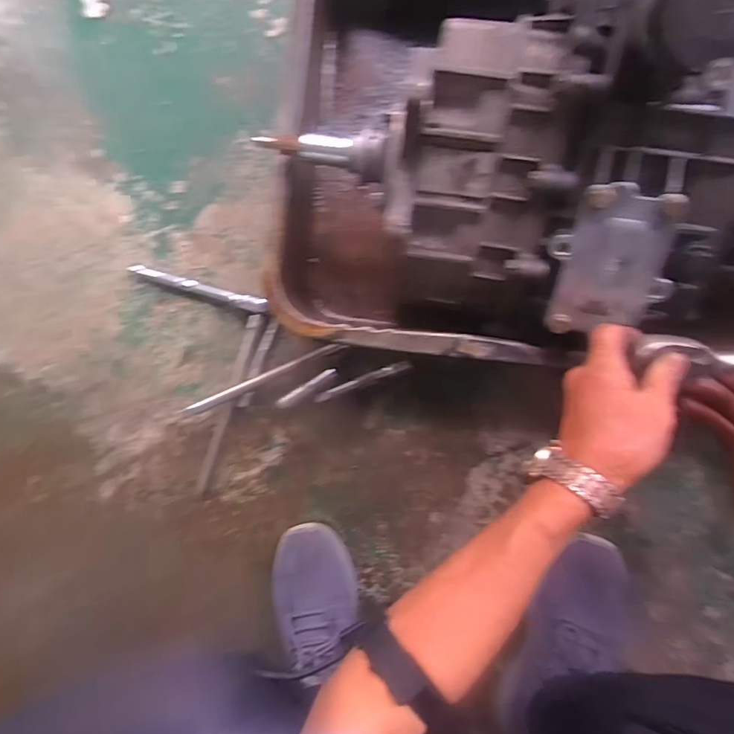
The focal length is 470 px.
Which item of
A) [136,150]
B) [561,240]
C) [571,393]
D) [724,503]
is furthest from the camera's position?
[136,150]

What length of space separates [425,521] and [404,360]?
20.2 centimetres

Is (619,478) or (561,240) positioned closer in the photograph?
(619,478)

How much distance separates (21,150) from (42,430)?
1.254 feet

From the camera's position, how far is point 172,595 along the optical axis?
602 millimetres

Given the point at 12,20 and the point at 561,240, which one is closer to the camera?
the point at 561,240

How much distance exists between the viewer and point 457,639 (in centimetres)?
30.7

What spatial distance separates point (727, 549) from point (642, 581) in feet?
0.325

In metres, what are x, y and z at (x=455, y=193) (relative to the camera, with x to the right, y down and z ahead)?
(0.076, -0.148, 0.411)

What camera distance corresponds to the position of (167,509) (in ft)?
2.018

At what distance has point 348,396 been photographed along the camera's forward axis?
22.98 inches

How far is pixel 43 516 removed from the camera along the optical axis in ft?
2.179

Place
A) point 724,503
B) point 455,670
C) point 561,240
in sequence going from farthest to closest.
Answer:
1. point 724,503
2. point 561,240
3. point 455,670

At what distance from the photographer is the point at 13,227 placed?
0.635m

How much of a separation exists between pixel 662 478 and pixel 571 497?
321 millimetres

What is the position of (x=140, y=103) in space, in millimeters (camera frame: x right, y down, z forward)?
(-285, -329, 599)

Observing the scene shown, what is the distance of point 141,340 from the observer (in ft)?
2.015

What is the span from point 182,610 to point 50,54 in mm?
747

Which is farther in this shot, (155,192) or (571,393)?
(155,192)

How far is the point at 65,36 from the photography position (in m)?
0.618

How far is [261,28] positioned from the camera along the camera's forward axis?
58.3 centimetres

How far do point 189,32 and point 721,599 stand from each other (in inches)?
36.75

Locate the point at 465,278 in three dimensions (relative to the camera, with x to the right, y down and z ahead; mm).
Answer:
(93, -83, 449)
